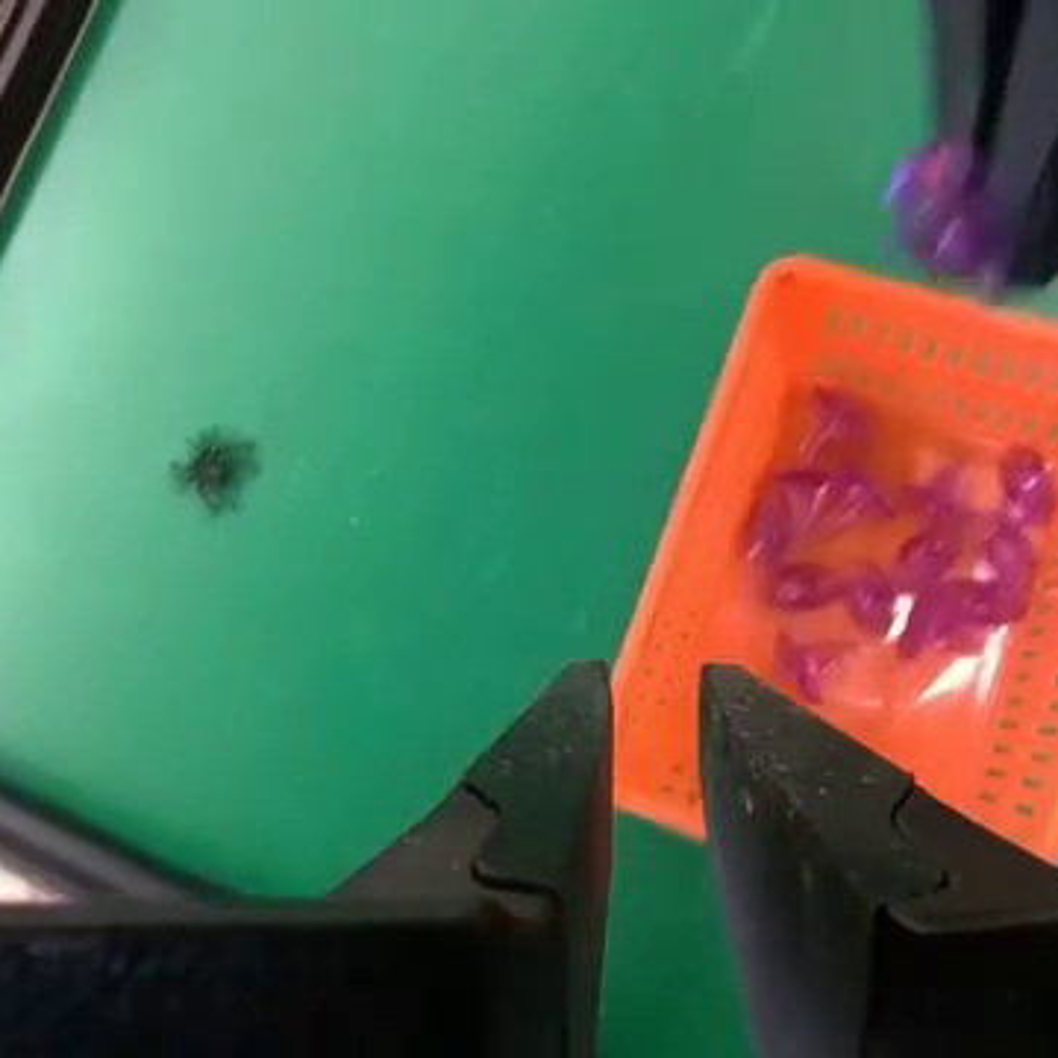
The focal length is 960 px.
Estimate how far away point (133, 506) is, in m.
0.345
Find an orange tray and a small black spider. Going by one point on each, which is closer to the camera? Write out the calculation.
Orange tray: at (994, 377), depth ≈ 26.1 cm
Small black spider: at (218, 468), depth ≈ 34.1 cm
Comparison: 26.1 < 34.1
Answer: orange tray
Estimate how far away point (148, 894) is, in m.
0.302
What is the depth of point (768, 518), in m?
0.294
